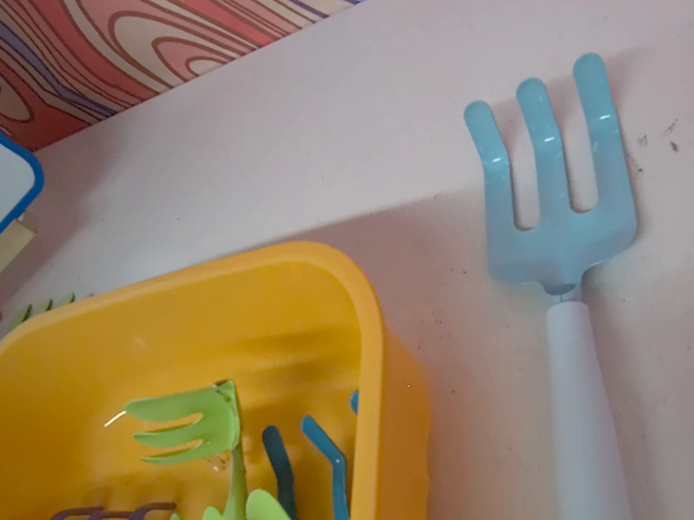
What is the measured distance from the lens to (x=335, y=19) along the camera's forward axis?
42.9cm

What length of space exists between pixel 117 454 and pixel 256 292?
0.155 meters

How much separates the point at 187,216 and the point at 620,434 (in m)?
0.318

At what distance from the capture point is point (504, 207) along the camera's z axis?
0.249 meters

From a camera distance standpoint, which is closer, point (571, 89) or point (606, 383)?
point (606, 383)

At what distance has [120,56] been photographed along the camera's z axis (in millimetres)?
540

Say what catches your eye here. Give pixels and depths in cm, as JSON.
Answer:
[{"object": "white-handled rake", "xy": [583, 439], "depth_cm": 16.8}, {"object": "storage box", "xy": [372, 439], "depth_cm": 16.5}]

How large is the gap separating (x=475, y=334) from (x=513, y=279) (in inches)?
1.10

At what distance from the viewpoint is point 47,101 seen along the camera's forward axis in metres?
0.599

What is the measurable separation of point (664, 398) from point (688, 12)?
185mm

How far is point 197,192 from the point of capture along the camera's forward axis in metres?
0.416

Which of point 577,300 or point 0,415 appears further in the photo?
point 0,415

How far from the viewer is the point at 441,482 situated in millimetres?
209

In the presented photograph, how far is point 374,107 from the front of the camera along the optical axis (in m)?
0.354

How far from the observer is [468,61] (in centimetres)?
32.8

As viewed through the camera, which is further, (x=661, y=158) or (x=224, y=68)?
(x=224, y=68)

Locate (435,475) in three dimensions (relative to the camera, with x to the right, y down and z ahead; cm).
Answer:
(3.6, 8.2, 21.2)

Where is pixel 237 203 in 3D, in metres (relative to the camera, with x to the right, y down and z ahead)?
(-0.066, -0.031, 0.384)
